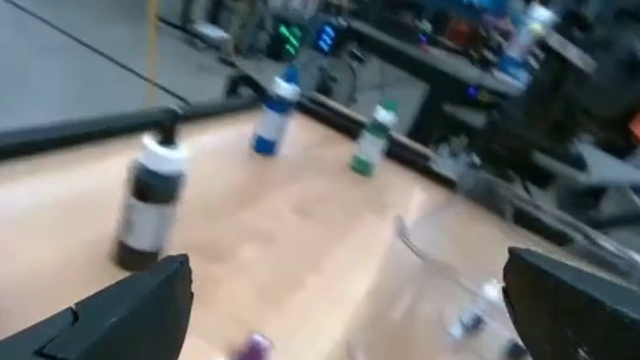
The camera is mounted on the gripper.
Query: Say which is more distant from the camera: the surface at [441, 244] or the surface at [34, 18].
[A] the surface at [441, 244]
[B] the surface at [34, 18]
Result: B
Query: Give the depth of the surface at [303, 19] relative to the camera.
[A] 2.50 m
[B] 8.25 m
[C] 4.54 m
Result: C
Query: What's the spatial distance between the surface at [276, 40] and the surface at [34, 18]?
[A] 3.91 m
[B] 2.16 m
Result: B
Query: From where this photo was taken, how far away is the surface at [289, 179]?
[A] 0.24 m
[B] 0.52 m
Result: B
Query: Which has the larger depth value, the surface at [276, 40] or the surface at [70, 102]?
[A] the surface at [70, 102]
[B] the surface at [276, 40]
Result: B
